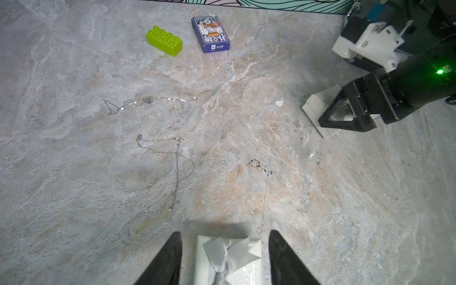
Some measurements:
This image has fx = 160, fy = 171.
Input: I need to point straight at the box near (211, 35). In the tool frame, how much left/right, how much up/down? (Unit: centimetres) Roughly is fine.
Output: 3 centimetres left; 13 centimetres up
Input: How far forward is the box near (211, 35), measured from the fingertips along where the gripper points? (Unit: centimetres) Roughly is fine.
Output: 34 centimetres
